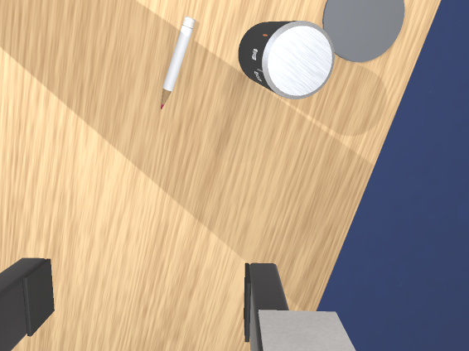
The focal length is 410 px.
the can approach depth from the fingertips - 243 millimetres
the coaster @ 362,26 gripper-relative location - 176 millimetres to the right, 155 millimetres up, 374 millimetres forward
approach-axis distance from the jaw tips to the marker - 336 millimetres
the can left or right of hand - Right
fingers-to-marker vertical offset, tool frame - 116 millimetres up
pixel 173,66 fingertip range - 356 millimetres
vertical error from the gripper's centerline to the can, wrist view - 105 millimetres up
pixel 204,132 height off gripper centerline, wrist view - 36 millimetres up
